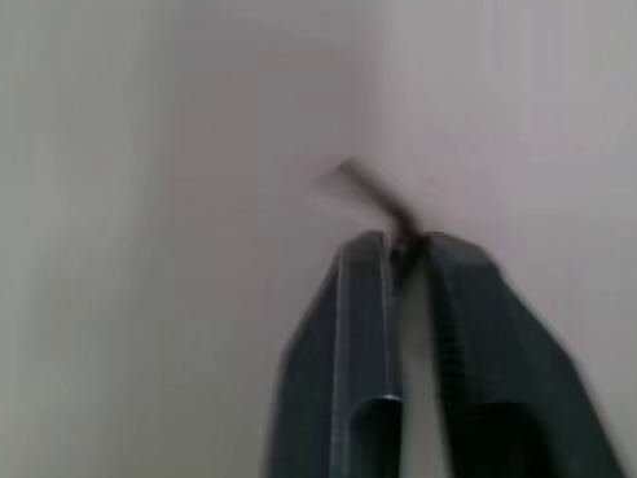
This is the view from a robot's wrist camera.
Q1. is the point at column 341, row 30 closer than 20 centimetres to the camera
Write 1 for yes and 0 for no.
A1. 1

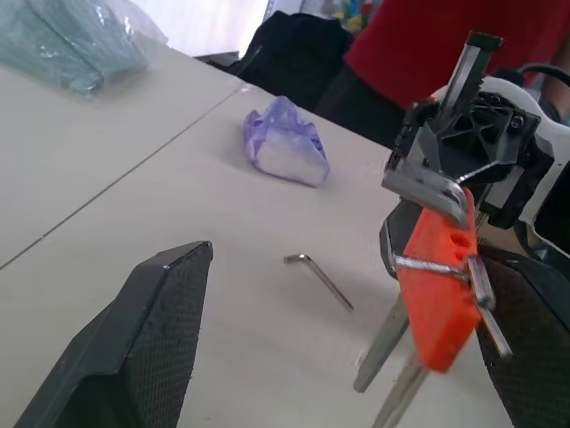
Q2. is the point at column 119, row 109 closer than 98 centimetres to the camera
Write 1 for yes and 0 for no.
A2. 1

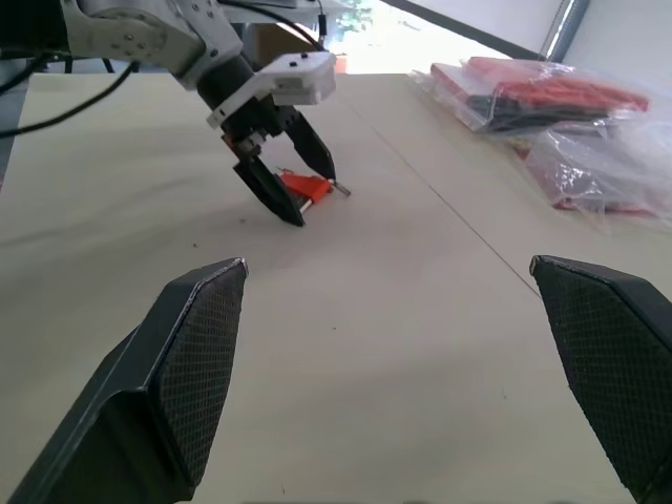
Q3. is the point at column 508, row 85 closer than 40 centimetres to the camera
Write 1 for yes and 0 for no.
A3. 0

